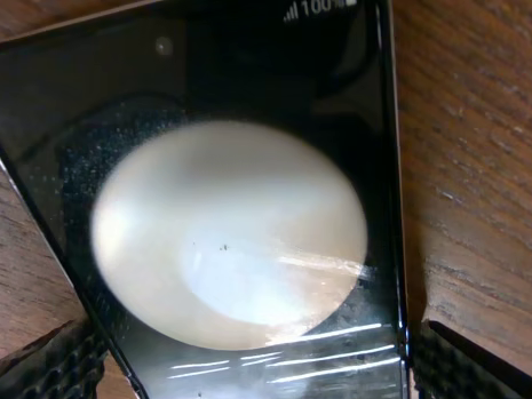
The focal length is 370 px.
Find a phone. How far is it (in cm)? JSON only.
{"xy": [78, 89], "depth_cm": 6.3}
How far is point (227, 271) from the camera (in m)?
0.079
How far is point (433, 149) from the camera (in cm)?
7.5
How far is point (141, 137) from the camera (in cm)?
6.6
